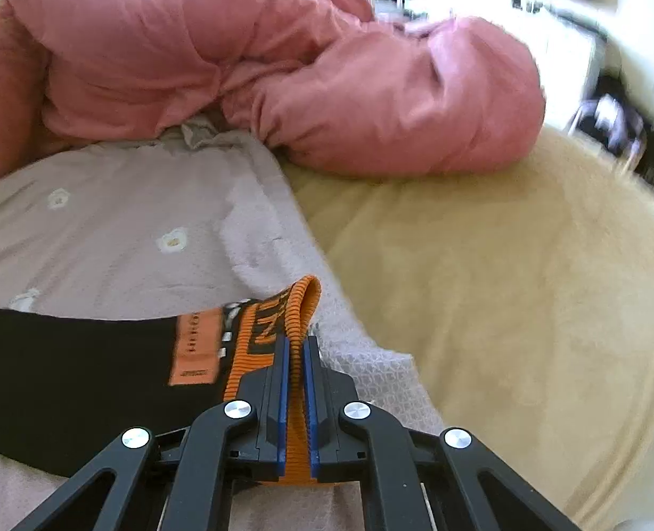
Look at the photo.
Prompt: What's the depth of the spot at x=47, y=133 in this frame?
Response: 385 mm.

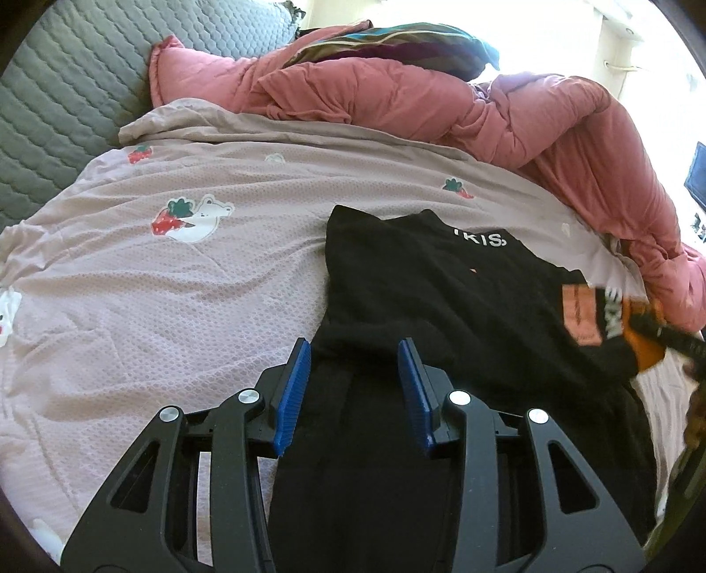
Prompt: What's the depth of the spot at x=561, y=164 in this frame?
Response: 485 mm.

